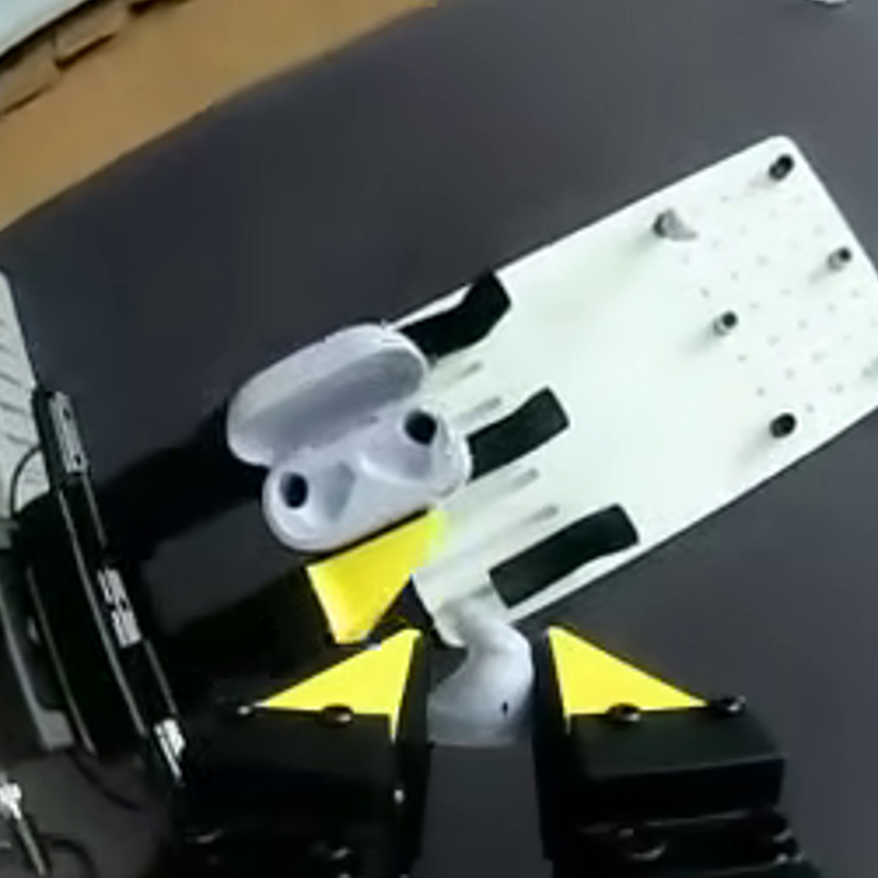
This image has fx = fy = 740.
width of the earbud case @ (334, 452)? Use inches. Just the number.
1.7

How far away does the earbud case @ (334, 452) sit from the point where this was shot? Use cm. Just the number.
16.7

